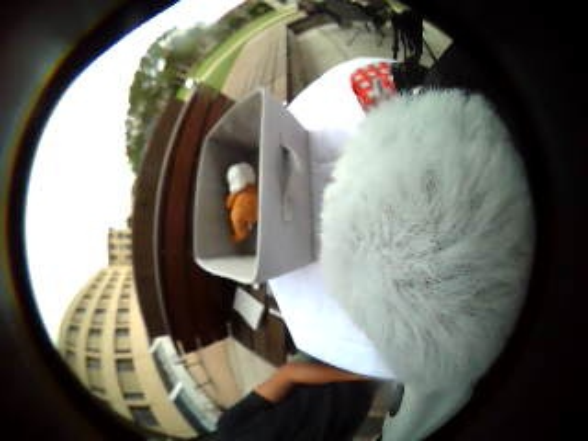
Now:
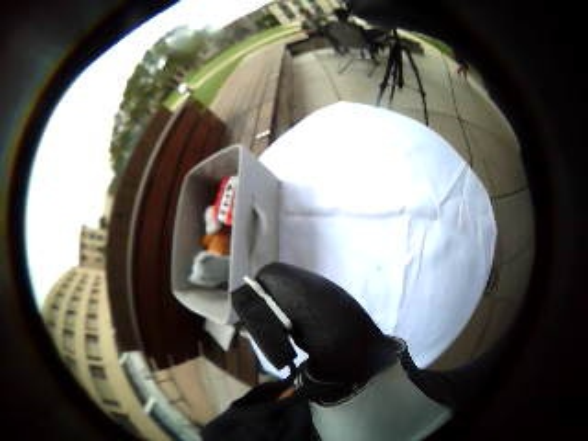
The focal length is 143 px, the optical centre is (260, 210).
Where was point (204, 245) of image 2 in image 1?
[228, 207]
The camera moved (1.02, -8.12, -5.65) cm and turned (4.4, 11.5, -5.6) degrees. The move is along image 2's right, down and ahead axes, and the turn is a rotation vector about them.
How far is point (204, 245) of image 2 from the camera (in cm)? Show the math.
In image 1: (228, 207)
Lens distortion: small
Without the rotation = (228, 207) rotated by (-4.4, -11.5, 5.6) degrees = (196, 213)
Parallax in y = 213 - 245 = -32 px
Pixels from centre = 213 - 210 = 3 px
Depth = (focal length × move down - pixels from centre × move ahead) / parallax = (143 × (-8.12) - 3 × (-5.65)) / (-32) = (-1161.16 - (-16.95)) / (-32) = -1144.21 / (-32) = 35.8 cm
